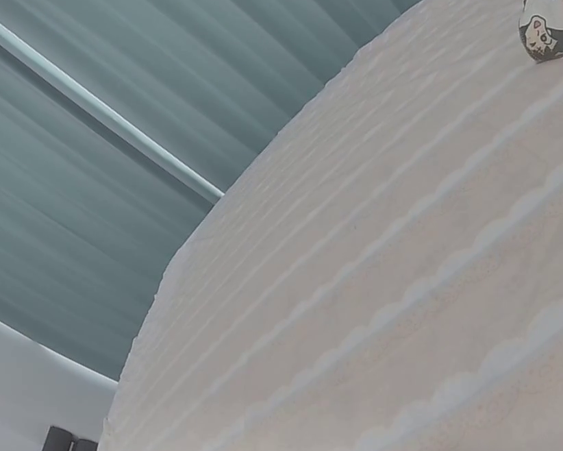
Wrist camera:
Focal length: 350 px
camera range to point (274, 101): 4.9 feet
point (242, 10) distance to camera: 4.4 feet
lens-to-point (209, 155) distance: 5.3 feet
point (448, 81) distance from lens: 1.3 feet
